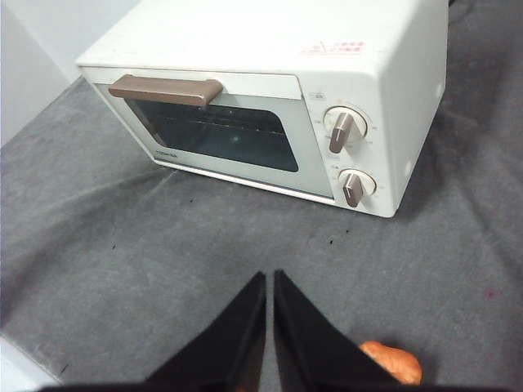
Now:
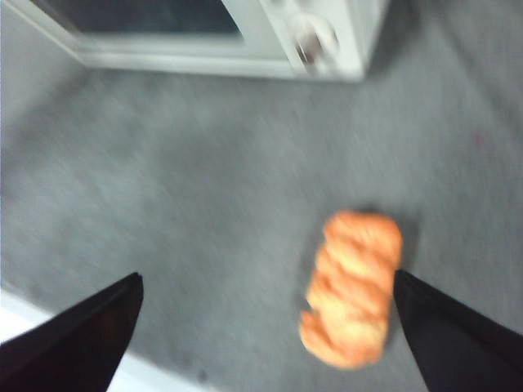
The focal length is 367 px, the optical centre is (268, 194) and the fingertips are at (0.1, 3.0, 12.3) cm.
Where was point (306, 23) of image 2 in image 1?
[355, 177]
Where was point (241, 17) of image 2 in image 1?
[303, 163]
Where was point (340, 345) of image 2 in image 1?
out of view
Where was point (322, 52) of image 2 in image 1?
[364, 198]
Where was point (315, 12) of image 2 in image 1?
[363, 171]
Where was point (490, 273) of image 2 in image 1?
out of view
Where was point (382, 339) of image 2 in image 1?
out of view
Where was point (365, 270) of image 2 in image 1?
out of view
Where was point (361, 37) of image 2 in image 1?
[396, 191]
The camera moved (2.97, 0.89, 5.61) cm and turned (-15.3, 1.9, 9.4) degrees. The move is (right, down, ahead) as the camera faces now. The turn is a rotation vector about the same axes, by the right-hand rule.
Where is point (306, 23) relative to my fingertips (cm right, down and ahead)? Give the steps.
Match in image 1: (355, 177)
Lens distortion: small
Without the rotation = (355, 177) rotated by (15.3, -1.9, -9.4) degrees = (334, 62)
Disparity in y = 62 - 23 = 39 px
Pixels from centre = 62 - 194 = -132 px
Depth = (focal length * move down - pixels from centre * move ahead) / disparity = (367 * 0.89 - (-132) * 5.61) / 39 = (326.63 - (-740.52)) / 39 = 1067.15 / 39 = 27.4 cm
Right of the camera = (x - centre x) * depth / focal length = (306 - 268) * 27.4 / 367 = 2.8 cm
Down from the camera = (y - centre y) * depth / focal length = (23 - 194) * 27.4 / 367 = -12.8 cm
Offset = (right, down, depth) - fingertips = (2.8, -12.8, 27.4) - (0.1, 3.0, 12.3) = (2.7, -15.8, 15.1) cm
Is that point where the fingertips would close? no
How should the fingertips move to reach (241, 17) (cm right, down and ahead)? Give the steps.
Match in image 1: (303, 163)
Lens distortion: small
Without the rotation = (303, 163) rotated by (15.3, -1.9, -9.4) degrees = (278, 55)
Disparity in y = 55 - 17 = 38 px
Pixels from centre = 55 - 194 = -139 px
Depth = (focal length * move down - pixels from centre * move ahead) / disparity = (367 * 0.89 - (-139) * 5.61) / 38 = (326.63 - (-779.79)) / 38 = 1106.42 / 38 = 29.1 cm
Right of the camera = (x - centre x) * depth / focal length = (241 - 268) * 29.1 / 367 = -2.1 cm
Down from the camera = (y - centre y) * depth / focal length = (17 - 194) * 29.1 / 367 = -14.0 cm
Offset = (right, down, depth) - fingertips = (-2.1, -14.0, 29.1) - (0.1, 3.0, 12.3) = (-2.2, -17.0, 16.8) cm
Is that point where the fingertips would close? no
